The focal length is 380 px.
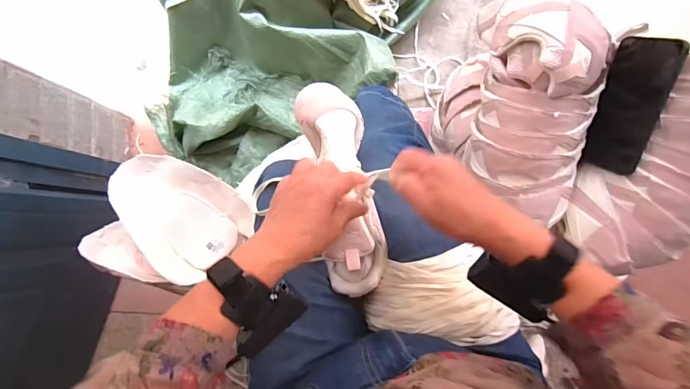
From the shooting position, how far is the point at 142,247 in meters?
0.516

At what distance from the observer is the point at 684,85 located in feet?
1.496

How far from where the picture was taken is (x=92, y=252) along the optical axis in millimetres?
547

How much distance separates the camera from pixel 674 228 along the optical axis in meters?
0.485

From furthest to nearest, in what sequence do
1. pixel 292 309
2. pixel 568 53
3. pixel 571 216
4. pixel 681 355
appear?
1. pixel 571 216
2. pixel 568 53
3. pixel 292 309
4. pixel 681 355

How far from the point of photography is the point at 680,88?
459 millimetres

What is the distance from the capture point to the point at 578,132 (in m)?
0.491

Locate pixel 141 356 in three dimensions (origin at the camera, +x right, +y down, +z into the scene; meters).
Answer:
(-0.141, 0.113, 0.264)

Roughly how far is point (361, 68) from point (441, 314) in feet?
1.808

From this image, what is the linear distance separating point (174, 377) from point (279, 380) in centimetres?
19.9

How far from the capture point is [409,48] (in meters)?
0.967

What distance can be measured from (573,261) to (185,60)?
2.974ft

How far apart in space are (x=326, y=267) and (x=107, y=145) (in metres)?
0.718

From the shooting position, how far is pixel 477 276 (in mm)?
348

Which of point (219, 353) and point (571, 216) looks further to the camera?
point (571, 216)

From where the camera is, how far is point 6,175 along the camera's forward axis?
626mm

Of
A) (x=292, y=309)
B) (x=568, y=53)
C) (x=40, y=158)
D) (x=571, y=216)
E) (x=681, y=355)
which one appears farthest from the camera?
(x=40, y=158)

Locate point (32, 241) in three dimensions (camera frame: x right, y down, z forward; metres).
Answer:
(-0.552, 0.084, 0.671)

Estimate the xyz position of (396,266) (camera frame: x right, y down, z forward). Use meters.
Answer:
(0.063, 0.087, 0.461)

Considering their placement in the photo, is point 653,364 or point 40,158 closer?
point 653,364

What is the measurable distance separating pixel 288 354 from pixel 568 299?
0.298m

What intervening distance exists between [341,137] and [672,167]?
42.6cm
